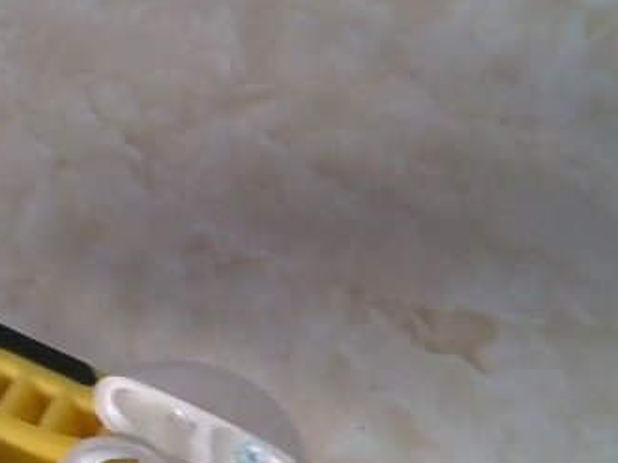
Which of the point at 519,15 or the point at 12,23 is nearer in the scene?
the point at 519,15

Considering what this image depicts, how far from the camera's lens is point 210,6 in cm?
48.9

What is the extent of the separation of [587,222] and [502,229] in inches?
1.50

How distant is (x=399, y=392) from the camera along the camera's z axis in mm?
363

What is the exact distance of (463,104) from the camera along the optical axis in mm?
415

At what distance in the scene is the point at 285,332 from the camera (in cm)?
38.8

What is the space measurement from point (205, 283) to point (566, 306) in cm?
18.3

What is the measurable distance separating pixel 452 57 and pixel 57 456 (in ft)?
1.106

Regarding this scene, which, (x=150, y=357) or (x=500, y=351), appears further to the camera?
(x=150, y=357)

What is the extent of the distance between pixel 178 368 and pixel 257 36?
354 mm

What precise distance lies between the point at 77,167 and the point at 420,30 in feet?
0.747

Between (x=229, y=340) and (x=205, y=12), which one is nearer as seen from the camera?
(x=229, y=340)

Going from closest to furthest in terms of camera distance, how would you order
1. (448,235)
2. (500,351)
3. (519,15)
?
(500,351), (448,235), (519,15)

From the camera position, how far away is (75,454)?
0.144 meters

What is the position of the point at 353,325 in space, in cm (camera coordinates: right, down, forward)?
(2.1, 4.7, 38.1)

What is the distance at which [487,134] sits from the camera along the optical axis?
0.404 meters

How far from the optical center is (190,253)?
41.9cm

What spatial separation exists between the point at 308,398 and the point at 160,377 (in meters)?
0.234

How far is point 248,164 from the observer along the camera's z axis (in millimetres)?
434

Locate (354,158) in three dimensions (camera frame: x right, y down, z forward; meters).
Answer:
(0.024, -0.041, 0.418)

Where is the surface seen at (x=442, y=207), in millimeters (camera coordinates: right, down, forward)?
(68, -13, 394)

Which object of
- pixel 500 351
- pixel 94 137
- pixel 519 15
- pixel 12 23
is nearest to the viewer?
pixel 500 351

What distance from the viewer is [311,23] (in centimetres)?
46.2
